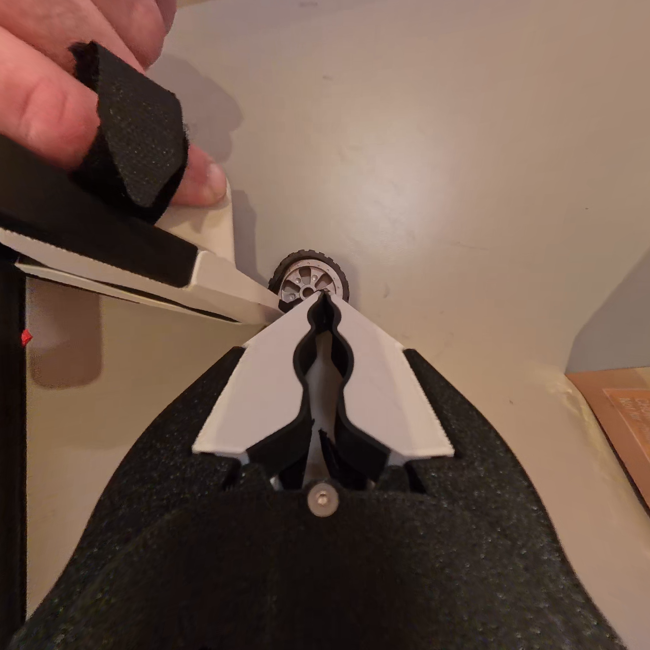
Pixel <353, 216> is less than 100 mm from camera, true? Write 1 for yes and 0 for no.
0
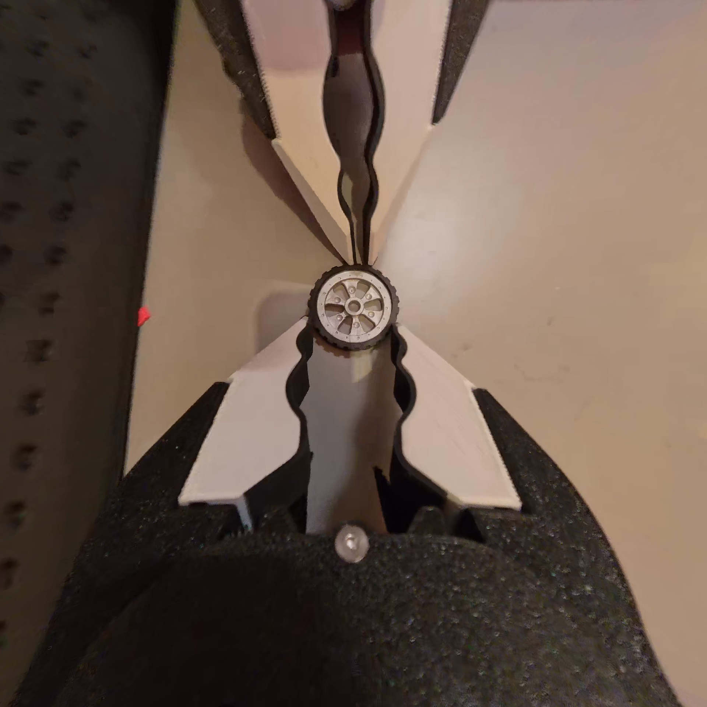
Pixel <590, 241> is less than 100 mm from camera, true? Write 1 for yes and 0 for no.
0
